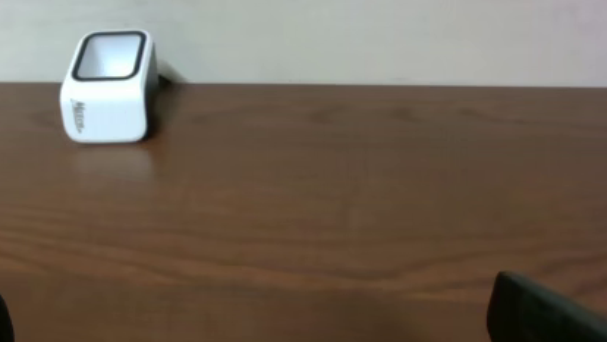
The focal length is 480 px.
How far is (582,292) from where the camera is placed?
1.105 ft

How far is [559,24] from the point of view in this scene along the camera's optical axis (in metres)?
0.569

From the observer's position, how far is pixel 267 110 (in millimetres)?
548

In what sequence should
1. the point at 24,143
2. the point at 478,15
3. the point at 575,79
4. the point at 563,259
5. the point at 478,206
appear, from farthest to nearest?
the point at 575,79
the point at 478,15
the point at 24,143
the point at 478,206
the point at 563,259

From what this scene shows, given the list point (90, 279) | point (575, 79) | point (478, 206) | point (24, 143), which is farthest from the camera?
point (575, 79)

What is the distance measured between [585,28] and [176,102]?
0.474 meters

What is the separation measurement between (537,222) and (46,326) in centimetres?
36.4

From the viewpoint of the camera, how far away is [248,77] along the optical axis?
605 millimetres

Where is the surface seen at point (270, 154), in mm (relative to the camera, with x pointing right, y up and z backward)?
(-34, 16, -468)

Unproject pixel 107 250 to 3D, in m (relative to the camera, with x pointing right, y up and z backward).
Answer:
(-0.149, -0.060, -0.347)

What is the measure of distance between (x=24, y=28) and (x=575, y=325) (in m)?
0.670

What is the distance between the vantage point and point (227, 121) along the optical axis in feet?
1.725

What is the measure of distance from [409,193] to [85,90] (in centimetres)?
32.1

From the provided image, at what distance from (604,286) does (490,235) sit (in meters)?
0.074

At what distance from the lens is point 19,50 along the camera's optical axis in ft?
1.922

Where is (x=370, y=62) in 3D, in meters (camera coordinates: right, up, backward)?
(0.079, 0.133, -0.594)

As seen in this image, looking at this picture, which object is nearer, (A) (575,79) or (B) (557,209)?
(B) (557,209)

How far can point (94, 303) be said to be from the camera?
306mm

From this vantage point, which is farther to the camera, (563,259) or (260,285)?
(563,259)

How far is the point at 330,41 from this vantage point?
1.904 feet

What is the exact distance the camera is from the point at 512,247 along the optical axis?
14.58 inches

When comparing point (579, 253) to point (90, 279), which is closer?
point (90, 279)

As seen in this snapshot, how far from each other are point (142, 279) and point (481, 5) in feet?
1.538
